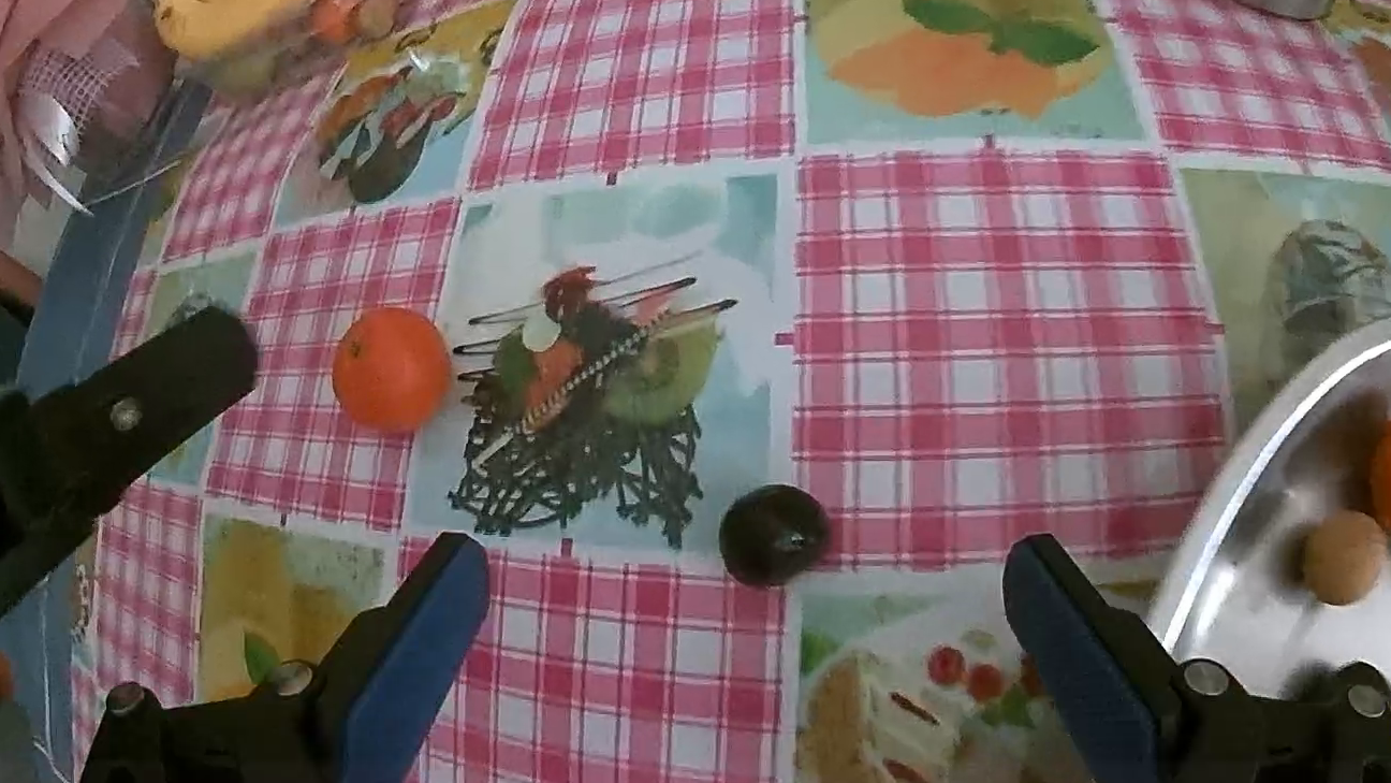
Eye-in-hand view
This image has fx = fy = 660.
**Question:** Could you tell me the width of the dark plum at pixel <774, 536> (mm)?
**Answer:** 26

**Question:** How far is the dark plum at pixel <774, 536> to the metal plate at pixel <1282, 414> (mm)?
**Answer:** 123

